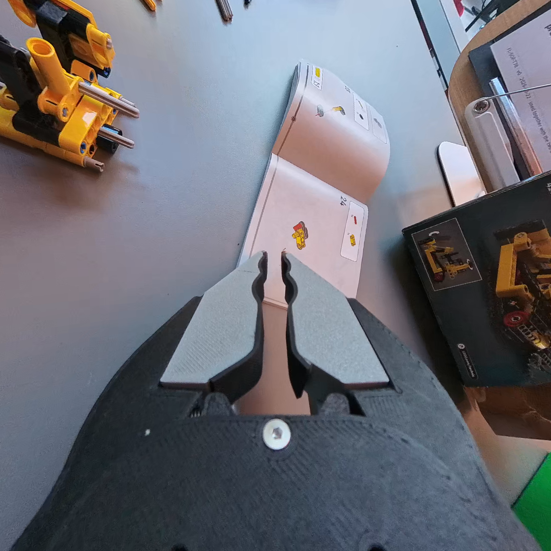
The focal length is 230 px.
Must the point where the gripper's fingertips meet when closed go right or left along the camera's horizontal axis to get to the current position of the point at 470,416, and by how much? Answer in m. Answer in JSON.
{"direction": "right", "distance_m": 0.187}

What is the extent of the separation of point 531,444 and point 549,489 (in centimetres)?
4.0

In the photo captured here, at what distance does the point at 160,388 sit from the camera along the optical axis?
6.3 cm

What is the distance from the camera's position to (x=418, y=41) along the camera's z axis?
35.8 centimetres

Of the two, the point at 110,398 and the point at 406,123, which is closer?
the point at 110,398

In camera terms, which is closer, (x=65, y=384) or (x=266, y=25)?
(x=65, y=384)

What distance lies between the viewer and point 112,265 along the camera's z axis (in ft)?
0.42

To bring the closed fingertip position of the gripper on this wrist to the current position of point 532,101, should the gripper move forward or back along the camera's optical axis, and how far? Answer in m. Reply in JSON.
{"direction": "forward", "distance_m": 0.048}

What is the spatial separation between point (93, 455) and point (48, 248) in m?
0.12

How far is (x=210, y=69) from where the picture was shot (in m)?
0.18

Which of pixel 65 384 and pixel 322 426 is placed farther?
pixel 65 384

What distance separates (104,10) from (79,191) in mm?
137

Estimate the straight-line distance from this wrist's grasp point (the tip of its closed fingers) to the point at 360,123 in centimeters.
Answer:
15.2

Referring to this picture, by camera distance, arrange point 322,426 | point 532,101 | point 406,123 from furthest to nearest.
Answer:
point 406,123
point 532,101
point 322,426

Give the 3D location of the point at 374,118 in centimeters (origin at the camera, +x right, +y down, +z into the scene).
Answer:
(9.7, -15.3, 22.6)

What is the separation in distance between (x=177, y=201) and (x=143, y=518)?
14.9cm

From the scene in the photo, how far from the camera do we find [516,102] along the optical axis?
20.6 centimetres

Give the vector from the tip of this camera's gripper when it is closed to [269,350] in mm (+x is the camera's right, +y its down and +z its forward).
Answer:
(-3, 64, 1)

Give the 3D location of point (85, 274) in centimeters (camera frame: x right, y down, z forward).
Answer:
(-10.0, -0.1, 12.2)

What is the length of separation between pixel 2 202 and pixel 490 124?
350 millimetres

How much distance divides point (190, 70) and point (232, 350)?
0.699 ft

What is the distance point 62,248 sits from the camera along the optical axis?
120mm

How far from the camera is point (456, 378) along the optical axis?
22.4 cm

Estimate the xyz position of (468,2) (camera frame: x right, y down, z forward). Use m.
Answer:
(2.274, -3.226, 2.728)

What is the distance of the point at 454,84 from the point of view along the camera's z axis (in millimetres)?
232

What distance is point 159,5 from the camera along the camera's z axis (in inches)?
6.94

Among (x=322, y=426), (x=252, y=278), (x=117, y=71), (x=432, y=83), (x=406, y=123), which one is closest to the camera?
(x=322, y=426)
